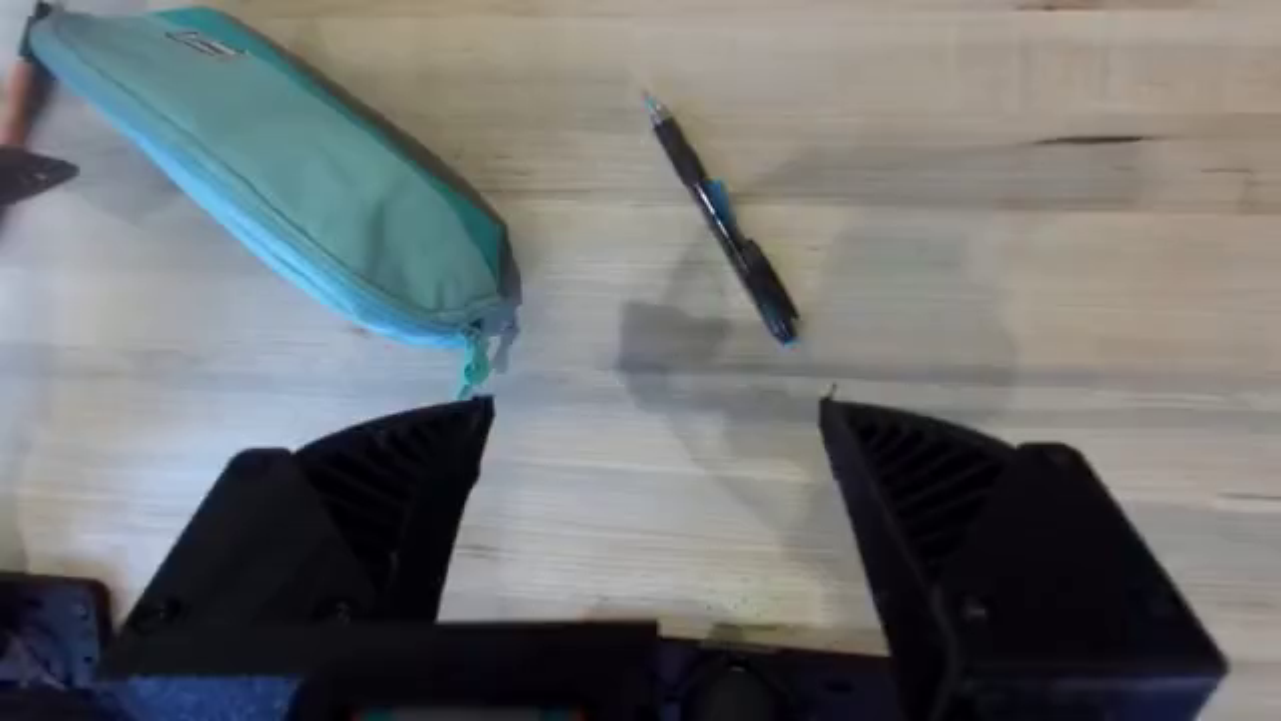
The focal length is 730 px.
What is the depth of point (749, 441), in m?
0.40
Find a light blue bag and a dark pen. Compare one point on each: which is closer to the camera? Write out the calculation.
Light blue bag: pixel (385, 237), depth ≈ 32.7 cm
Dark pen: pixel (749, 261), depth ≈ 37.1 cm
Depths: 32.7 < 37.1
Closer to the camera: light blue bag
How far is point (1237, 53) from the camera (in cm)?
33.7
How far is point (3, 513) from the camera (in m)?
0.46
